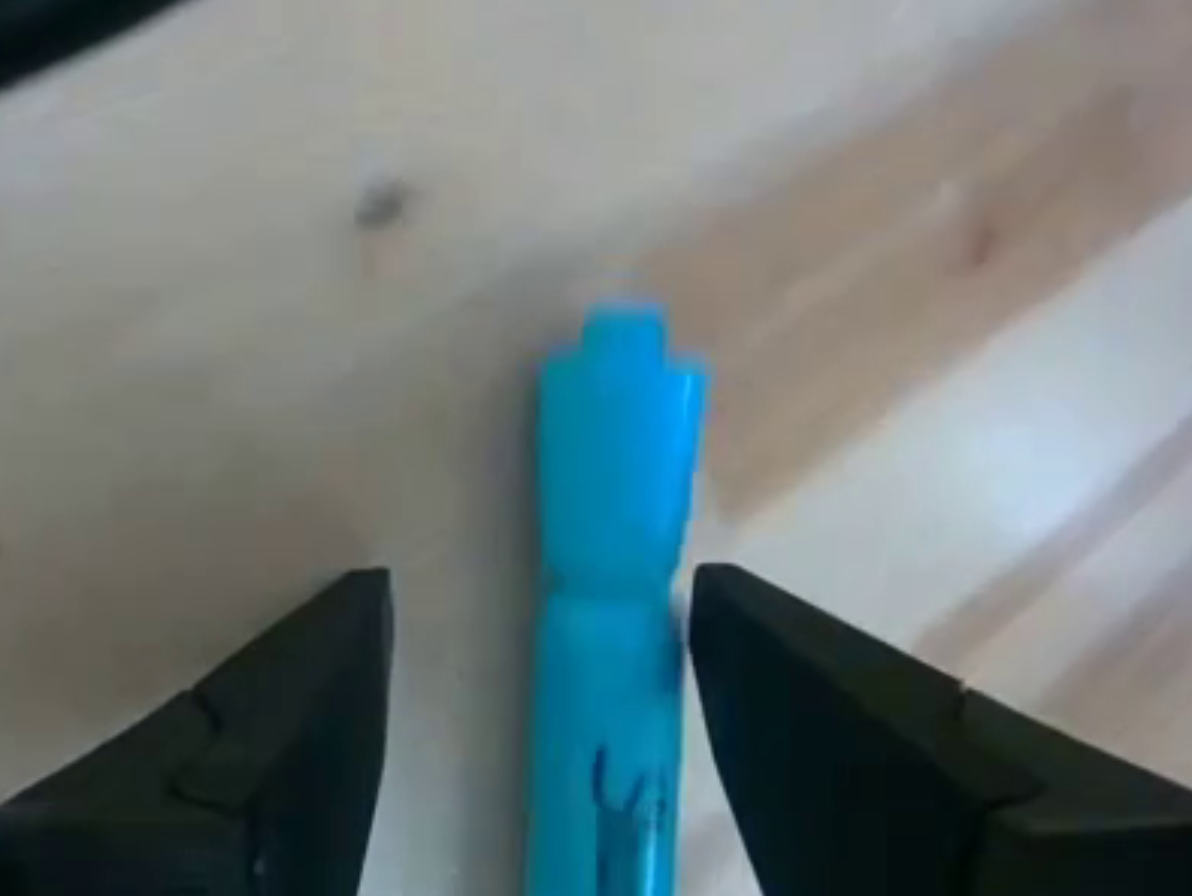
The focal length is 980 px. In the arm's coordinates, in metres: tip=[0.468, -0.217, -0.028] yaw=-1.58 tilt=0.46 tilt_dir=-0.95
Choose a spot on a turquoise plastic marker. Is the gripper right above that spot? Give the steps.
Turquoise plastic marker: pixel (612, 646)
Spot straight below the gripper: (547, 616)
Error right in the picture ≈ -0.001 m
Error up in the picture ≈ 0.001 m
Picture right, in the arm's axes = (cos(yaw), sin(yaw)) = (cos(-1.58), sin(-1.58)) = (-0.009, -1.000)
Picture up, in the arm's axes = (-sin(yaw), cos(yaw)) = (1.000, -0.009)
Move = error right * picture right + error up * picture up = -0.001 * (-0.009, -1.000) + 0.001 * (1.000, -0.009) = (0.001, 0.001) m
Target = tip + move = (0.468, -0.217) + (0.001, 0.001) = (0.469, -0.216) m
Length of the move = sqrt(0.001^2 + 0.001^2) = 0.001 m
Lined up (within 0.02 m)? 0.001 < 0.02, so yes
